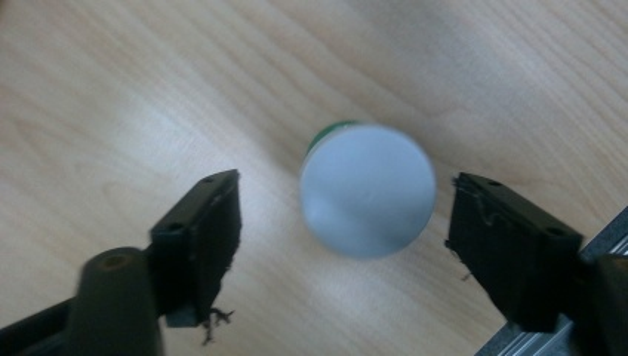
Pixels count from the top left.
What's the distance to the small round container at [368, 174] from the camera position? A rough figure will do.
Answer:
Approx. 9cm.
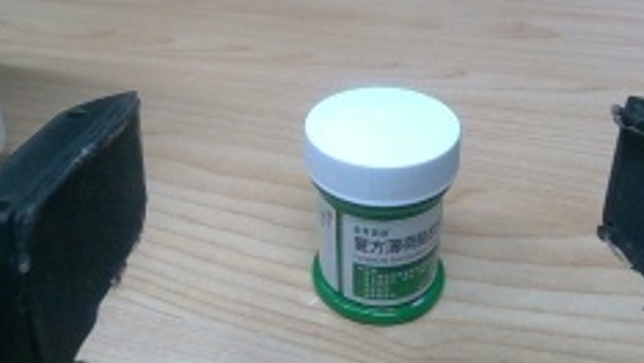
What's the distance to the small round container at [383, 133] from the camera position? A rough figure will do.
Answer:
Approx. 15cm.
